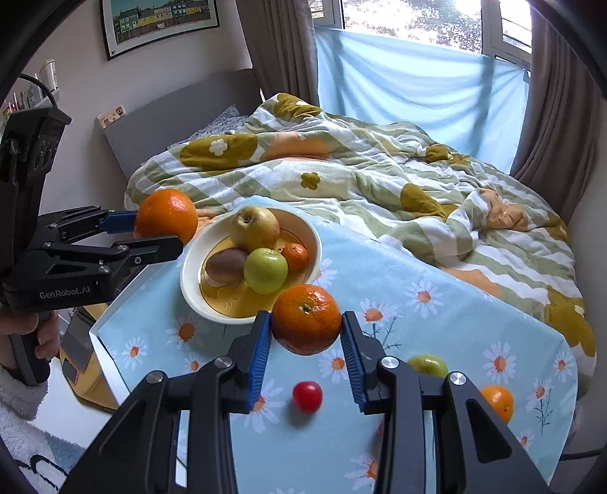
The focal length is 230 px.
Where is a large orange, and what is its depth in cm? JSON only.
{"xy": [306, 316], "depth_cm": 10.5}
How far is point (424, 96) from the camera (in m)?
0.96
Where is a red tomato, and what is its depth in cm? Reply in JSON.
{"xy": [308, 391], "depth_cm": 19.8}
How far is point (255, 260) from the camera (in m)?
0.27
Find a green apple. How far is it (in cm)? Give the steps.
Pixel: (266, 268)
Edges: (249, 254), (280, 286)
Size in pixels = sqrt((280 - 249)**2 + (286 - 254)**2) = 45 px
Physical size ~ 5.3 cm
Distance from the camera = focal length * physical size / size in pixels = 230 * 5.3 / 45 = 27.1 cm
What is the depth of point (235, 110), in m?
1.21
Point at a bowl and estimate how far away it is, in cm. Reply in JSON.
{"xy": [201, 246], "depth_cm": 33.8}
